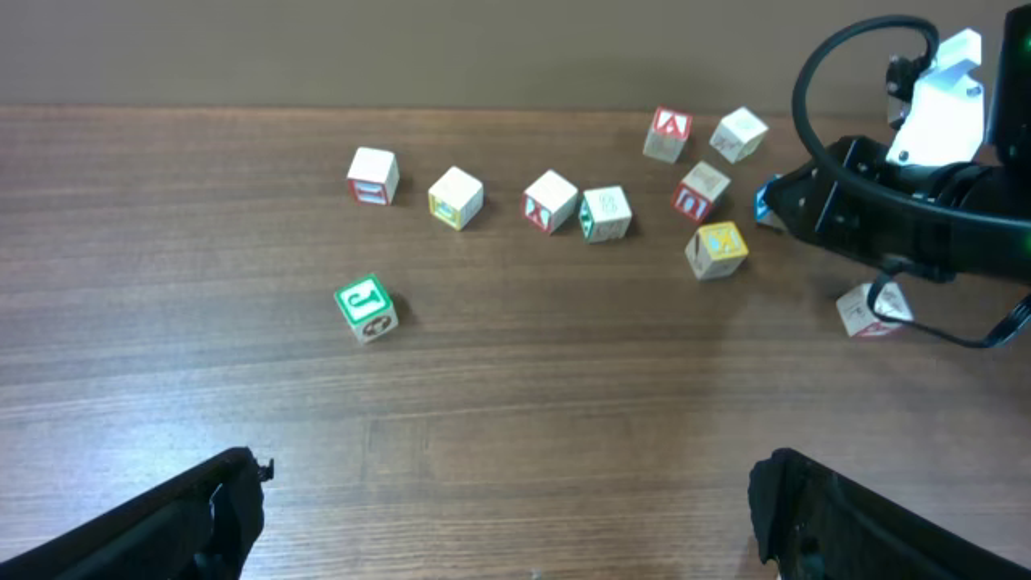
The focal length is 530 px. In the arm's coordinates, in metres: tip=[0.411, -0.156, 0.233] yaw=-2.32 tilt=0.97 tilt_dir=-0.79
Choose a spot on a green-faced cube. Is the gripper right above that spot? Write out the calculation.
Green-faced cube: pixel (363, 300)
Going straight down, the gripper lands at: (488, 551)
Offset right in the image ≈ -0.088 m
Offset up in the image ≈ 0.148 m
Image right, in the arm's axes = (cos(yaw), sin(yaw)) = (cos(-2.32), sin(-2.32)) = (-0.681, -0.732)
Image up, in the arm's axes = (-sin(yaw), cos(yaw)) = (0.732, -0.681)
Move = offset right × image right + offset up × image up = -0.088 × (-0.681, -0.732) + 0.148 × (0.732, -0.681) = (0.168, -0.036) m
Target = tip + move = (0.411, -0.156) + (0.168, -0.036) = (0.579, -0.192) m
Length of the move = √(0.168² + (-0.036)²) = 0.172 m
Lined up (within 0.02 m)? 0.172 ≥ 0.02, so no
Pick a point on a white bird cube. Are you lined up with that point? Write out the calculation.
White bird cube: pixel (456, 192)
Going straight down, the gripper lands at: (488, 551)
Offset right in the image ≈ -0.032 m
Offset up in the image ≈ 0.240 m
Image right, in the arm's axes = (cos(yaw), sin(yaw)) = (cos(-2.32), sin(-2.32)) = (-0.681, -0.732)
Image up, in the arm's axes = (-sin(yaw), cos(yaw)) = (0.732, -0.681)
Move = offset right × image right + offset up × image up = -0.032 × (-0.681, -0.732) + 0.240 × (0.732, -0.681) = (0.197, -0.140) m
Target = tip + move = (0.411, -0.156) + (0.197, -0.140) = (0.608, -0.296) m
Length of the move = √(0.197² + (-0.140)²) = 0.242 m
Lined up (within 0.02 m)? 0.242 ≥ 0.02, so no
